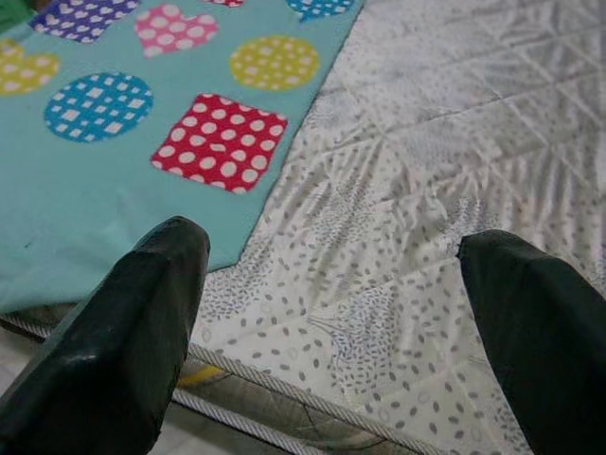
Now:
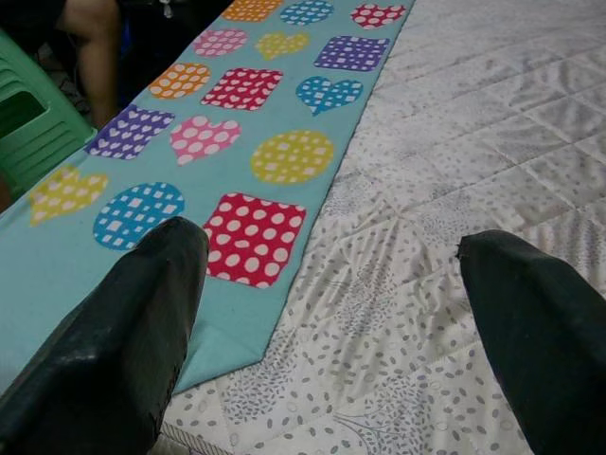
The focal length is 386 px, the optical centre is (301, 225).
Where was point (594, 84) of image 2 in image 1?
[581, 29]
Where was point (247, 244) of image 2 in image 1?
[223, 148]
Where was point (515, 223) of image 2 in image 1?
[493, 154]
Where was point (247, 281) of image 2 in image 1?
[223, 185]
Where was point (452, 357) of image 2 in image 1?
[423, 272]
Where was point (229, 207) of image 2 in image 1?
[204, 108]
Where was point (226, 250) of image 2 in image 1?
[201, 152]
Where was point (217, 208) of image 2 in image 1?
[190, 107]
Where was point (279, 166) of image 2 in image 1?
[261, 71]
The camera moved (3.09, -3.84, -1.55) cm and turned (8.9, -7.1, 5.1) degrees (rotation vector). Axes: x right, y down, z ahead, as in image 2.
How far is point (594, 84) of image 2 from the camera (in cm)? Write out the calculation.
In image 1: (581, 29)
Lens distortion: small
Without the rotation = (581, 29) rotated by (-8.9, 7.1, -5.1) degrees = (620, 58)
Shift in x = 620 - 594 = 26 px
Pixels from centre = 620 - 301 = 319 px
Depth = (focal length × move right - pixels from centre × move ahead) / shift = (386 × 3.09 - 319 × (-1.55)) / 26 = (1192.74 - (-494.45)) / 26 = 1687.19 / 26 = 64.9 cm
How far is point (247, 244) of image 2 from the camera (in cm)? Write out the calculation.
In image 1: (223, 148)
Lens distortion: small
Without the rotation = (223, 148) rotated by (-8.9, 7.1, -5.1) degrees = (269, 215)
Shift in y = 215 - 244 = -29 px
Pixels from centre = 215 - 225 = -10 px
Depth = (focal length × move down - pixels from centre × move ahead) / shift = (386 × (-3.84) - (-10) × (-1.55)) / (-29) = (-1482.24 - 15.5) / (-29) = -1497.74 / (-29) = 51.6 cm
